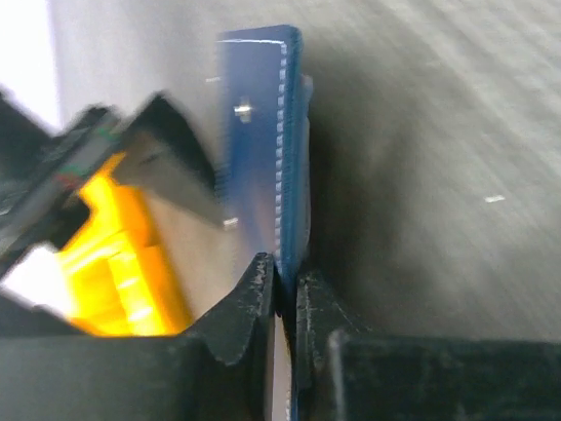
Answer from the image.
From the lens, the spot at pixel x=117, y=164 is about 24.8 centimetres away.
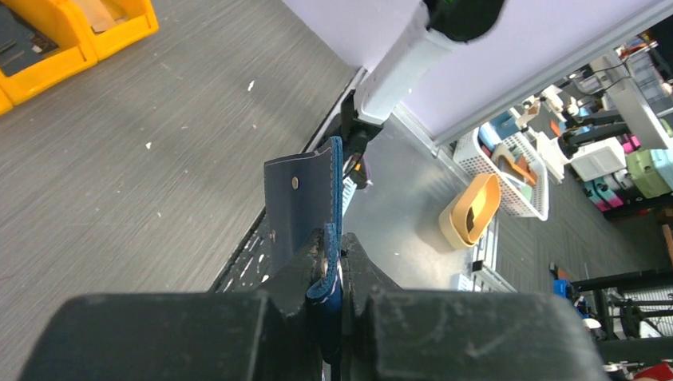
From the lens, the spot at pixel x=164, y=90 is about 54.6 centimetres away.
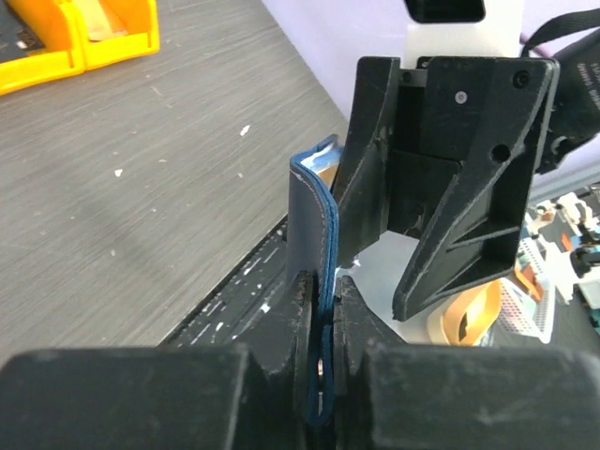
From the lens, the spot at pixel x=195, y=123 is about 63.1 centimetres away.
